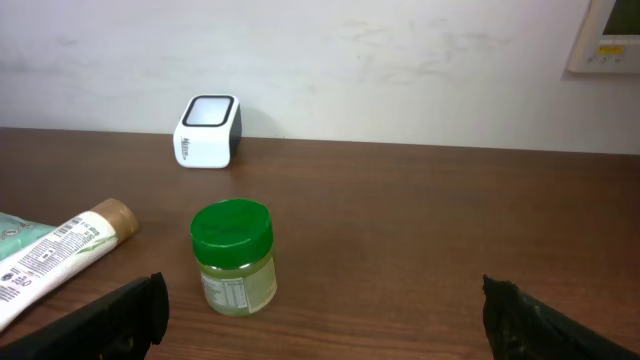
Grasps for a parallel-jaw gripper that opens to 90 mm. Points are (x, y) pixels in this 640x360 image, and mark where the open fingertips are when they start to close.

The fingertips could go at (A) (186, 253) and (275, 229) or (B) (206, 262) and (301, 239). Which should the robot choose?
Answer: A

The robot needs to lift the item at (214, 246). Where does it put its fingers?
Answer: [[183, 258], [283, 238]]

